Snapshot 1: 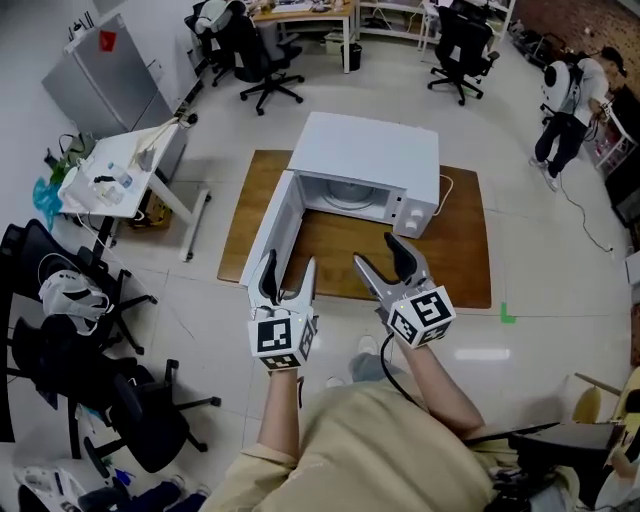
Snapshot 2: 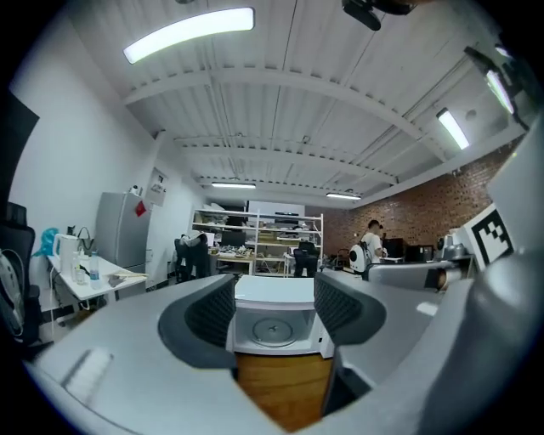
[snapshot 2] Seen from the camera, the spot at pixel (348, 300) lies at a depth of 5 centimetres.
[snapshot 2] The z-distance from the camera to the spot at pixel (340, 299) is 6 centimetres.
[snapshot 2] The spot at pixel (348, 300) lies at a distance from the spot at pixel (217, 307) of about 7 centimetres.
